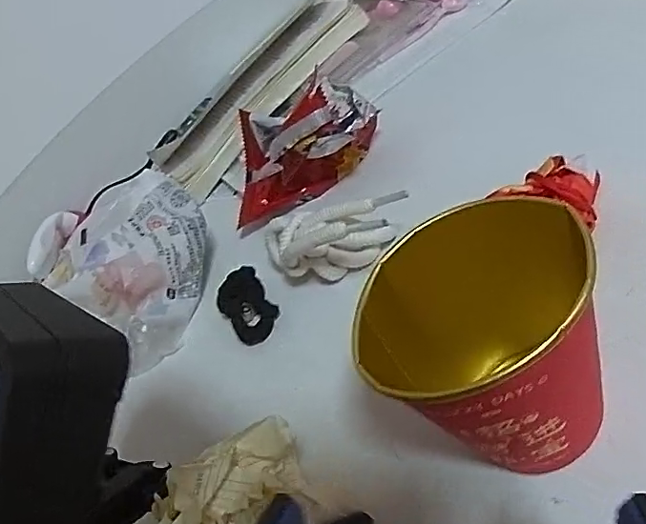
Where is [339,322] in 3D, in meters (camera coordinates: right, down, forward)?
(0.008, 0.030, 0.297)

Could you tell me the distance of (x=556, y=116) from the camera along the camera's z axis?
0.32 meters

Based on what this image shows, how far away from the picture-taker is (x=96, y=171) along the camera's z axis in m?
0.55

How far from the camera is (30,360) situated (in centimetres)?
10.6

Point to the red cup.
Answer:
[503, 360]

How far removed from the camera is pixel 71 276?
1.177ft

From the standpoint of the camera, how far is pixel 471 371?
0.21m

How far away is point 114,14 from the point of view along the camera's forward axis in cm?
51.5

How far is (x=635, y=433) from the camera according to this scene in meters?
0.18

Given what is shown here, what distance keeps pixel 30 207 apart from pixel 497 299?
493mm

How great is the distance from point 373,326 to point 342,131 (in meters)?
0.18

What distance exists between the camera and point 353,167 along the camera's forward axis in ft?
1.26

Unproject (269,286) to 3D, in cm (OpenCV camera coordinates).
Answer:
(-3.2, 1.4, 34.7)

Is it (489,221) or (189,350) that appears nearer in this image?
(489,221)

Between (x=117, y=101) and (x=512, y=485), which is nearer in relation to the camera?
(x=512, y=485)

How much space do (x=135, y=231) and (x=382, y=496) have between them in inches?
9.22

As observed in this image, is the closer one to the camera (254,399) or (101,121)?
(254,399)

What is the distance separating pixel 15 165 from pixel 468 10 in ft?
1.43
